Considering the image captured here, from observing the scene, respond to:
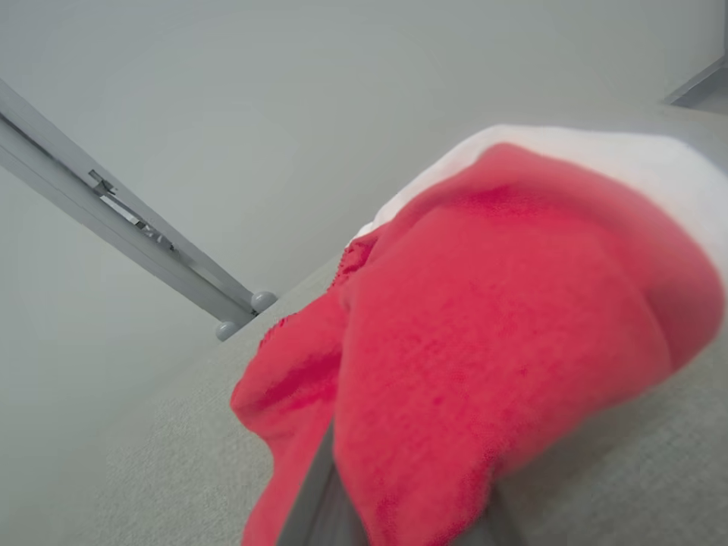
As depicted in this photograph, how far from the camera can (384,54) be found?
49.7cm

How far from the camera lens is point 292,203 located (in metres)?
0.568

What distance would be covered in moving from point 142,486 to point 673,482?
286mm

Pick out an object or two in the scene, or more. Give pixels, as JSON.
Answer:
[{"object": "garment", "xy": [504, 342]}]

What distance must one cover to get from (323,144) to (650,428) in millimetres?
505

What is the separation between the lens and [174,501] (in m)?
0.209

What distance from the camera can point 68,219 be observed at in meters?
0.501

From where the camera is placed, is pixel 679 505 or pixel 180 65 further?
pixel 180 65

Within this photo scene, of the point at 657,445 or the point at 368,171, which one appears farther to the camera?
the point at 368,171

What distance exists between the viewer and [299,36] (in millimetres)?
466

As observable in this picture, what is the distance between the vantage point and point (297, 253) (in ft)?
2.009

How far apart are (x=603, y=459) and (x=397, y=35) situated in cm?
52.3

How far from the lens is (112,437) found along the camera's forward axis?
324 millimetres

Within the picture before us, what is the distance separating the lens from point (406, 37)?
1.617 ft

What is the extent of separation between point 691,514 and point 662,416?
1.15 inches

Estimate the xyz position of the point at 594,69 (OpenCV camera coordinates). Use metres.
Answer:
(0.357, -0.318, 0.571)

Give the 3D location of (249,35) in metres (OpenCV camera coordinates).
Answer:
(-0.130, -0.270, 0.454)

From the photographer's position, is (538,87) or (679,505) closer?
(679,505)
